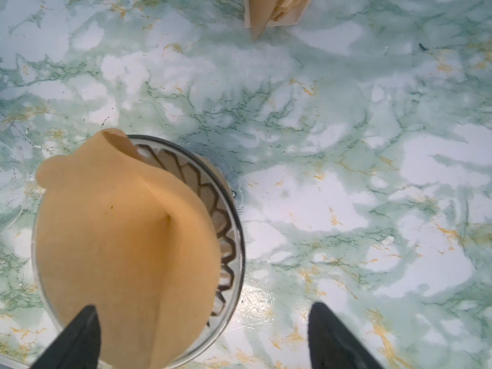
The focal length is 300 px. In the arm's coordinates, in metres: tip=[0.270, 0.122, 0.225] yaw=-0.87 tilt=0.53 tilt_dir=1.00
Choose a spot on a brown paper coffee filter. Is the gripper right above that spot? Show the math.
Brown paper coffee filter: at (127, 247)
Spot straight below the gripper: (216, 271)
Gap right in the picture ≈ -0.057 m
Gap up in the picture ≈ -0.001 m
Picture right, in the arm's axes = (cos(yaw), sin(yaw)) = (cos(-0.87), sin(-0.87)) = (0.645, -0.764)
Picture up, in the arm's axes = (-sin(yaw), cos(yaw)) = (0.764, 0.645)
Move = gap right * picture right + gap up * picture up = -0.057 * (0.645, -0.764) + (-0.001) * (0.764, 0.645) = (-0.038, 0.043) m
Goal = tip + move = (0.270, 0.122) + (-0.038, 0.043) = (0.232, 0.165) m
Length of the move = sqrt((-0.038)^2 + 0.043^2) = 0.057 m
Lined up (within 0.02 m)? 0.057 >= 0.02, so no
